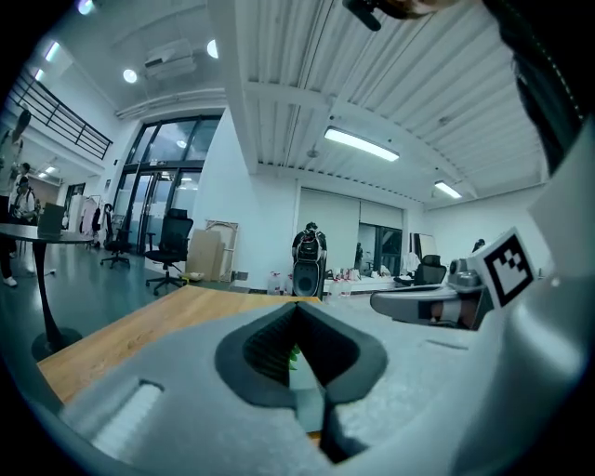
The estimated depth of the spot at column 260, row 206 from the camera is 3.06 meters.
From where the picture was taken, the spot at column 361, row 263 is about 3.81 meters away.
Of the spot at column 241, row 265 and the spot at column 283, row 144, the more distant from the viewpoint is the spot at column 241, row 265.
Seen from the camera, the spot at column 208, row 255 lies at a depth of 2.54 meters.
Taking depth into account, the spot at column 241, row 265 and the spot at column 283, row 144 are 2.58 meters apart.
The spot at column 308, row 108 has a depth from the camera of 1.46 meters.
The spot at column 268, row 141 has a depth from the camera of 2.23 meters.
